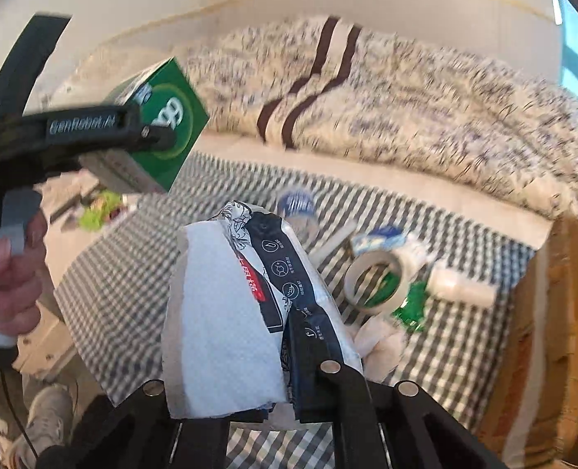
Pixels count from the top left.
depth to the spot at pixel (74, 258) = 0.468 meters.
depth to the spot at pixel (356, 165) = 0.537 meters.
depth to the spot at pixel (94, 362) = 0.280 meters.
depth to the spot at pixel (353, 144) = 0.528 meters.
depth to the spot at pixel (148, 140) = 0.141 meters.
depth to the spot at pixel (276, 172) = 0.547 meters.
